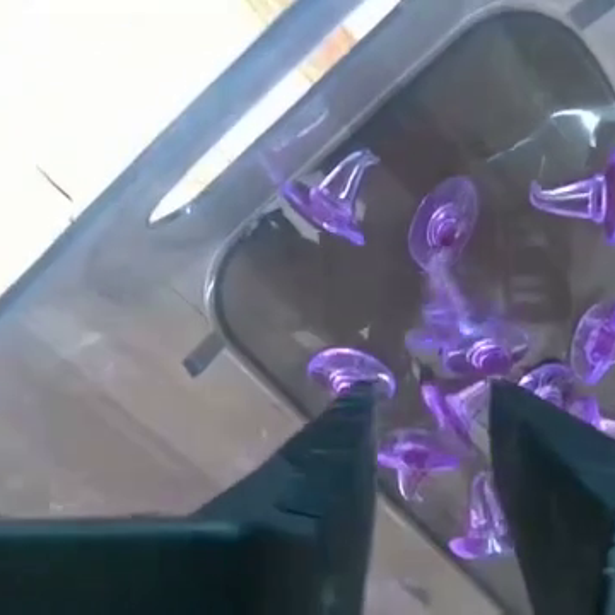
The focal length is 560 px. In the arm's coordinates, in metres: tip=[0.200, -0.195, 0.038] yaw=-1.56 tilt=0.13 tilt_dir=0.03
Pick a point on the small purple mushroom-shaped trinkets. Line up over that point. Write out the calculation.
Small purple mushroom-shaped trinkets: pixel (480, 357)
Going straight down, the gripper lands at: (426, 334)
Offset right in the image ≈ 0.016 m
Offset up in the image ≈ -0.007 m
Image right, in the arm's axes = (cos(yaw), sin(yaw)) = (cos(-1.56), sin(-1.56)) = (0.011, -1.000)
Image up, in the arm's axes = (-sin(yaw), cos(yaw)) = (1.000, 0.011)
Move = offset right * image right + offset up * image up = 0.016 * (0.011, -1.000) + (-0.007) * (1.000, 0.011) = (-0.007, -0.016) m
Goal = tip + move = (0.200, -0.195) + (-0.007, -0.016) = (0.193, -0.211) m
Distance to move = sqrt((-0.007)^2 + (-0.016)^2) = 0.017 m
Lined up to begin with (within 0.02 m)? 0.017 < 0.02, so yes
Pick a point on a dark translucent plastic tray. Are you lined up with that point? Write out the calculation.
Dark translucent plastic tray: pixel (398, 364)
Going straight down, the gripper lands at: (426, 334)
Offset right in the image ≈ -0.007 m
Offset up in the image ≈ -0.010 m
Image right, in the arm's axes = (cos(yaw), sin(yaw)) = (cos(-1.56), sin(-1.56)) = (0.011, -1.000)
Image up, in the arm's axes = (-sin(yaw), cos(yaw)) = (1.000, 0.011)
Move = offset right * image right + offset up * image up = -0.007 * (0.011, -1.000) + (-0.010) * (1.000, 0.011) = (-0.010, 0.007) m
Goal = tip + move = (0.200, -0.195) + (-0.010, 0.007) = (0.190, -0.188) m
Distance to move = sqrt((-0.010)^2 + 0.007^2) = 0.012 m
Lined up (within 0.02 m)? 0.012 < 0.02, so yes
